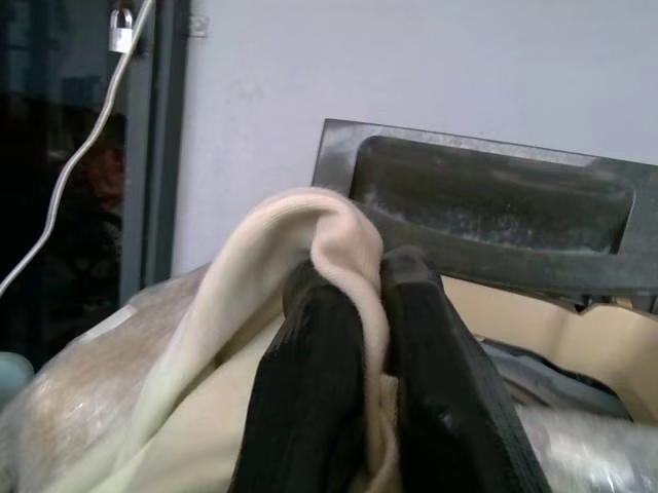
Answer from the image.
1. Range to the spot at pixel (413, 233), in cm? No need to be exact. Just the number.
55
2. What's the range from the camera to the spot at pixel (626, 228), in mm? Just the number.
479
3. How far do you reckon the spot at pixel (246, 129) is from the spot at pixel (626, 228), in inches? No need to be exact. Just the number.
24
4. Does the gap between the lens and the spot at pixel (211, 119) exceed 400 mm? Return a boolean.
true
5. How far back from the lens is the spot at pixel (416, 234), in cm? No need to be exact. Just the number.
55
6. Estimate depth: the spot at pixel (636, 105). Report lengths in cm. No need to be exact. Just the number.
57
